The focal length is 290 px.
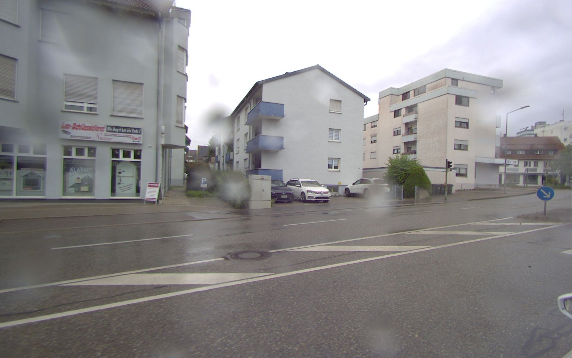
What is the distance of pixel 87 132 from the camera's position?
46.1 ft

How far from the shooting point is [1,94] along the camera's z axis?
12.0 m

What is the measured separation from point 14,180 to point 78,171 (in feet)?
8.32

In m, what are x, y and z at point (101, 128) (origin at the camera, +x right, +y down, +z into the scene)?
(-9.08, -2.45, 14.24)

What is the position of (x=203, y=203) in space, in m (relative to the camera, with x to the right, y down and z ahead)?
(-4.43, 1.11, 15.36)

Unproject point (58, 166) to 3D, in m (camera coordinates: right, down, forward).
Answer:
(-10.84, -0.69, 13.86)

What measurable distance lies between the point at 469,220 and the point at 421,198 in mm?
13826

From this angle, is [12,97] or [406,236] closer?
[406,236]

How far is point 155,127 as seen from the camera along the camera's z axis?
15067 mm

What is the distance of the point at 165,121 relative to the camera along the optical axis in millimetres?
16400

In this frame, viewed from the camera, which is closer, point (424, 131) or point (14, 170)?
point (14, 170)

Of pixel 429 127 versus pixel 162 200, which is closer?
pixel 162 200

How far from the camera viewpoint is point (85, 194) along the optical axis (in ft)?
46.9

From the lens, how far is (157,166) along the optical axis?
50.1ft

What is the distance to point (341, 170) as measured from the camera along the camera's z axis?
27.8m

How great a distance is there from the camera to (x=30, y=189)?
13.7m

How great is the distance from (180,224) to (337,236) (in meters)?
20.4

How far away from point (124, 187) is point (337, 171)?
59.6ft

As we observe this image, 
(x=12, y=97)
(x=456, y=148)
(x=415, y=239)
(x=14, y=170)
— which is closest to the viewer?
(x=415, y=239)

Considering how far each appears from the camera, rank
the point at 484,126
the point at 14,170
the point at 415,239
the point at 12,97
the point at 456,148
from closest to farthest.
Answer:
the point at 415,239
the point at 12,97
the point at 14,170
the point at 456,148
the point at 484,126

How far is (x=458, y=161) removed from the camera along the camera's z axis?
38228 millimetres

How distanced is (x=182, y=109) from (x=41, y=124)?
6.63m

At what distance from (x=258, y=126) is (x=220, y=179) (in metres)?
9.48
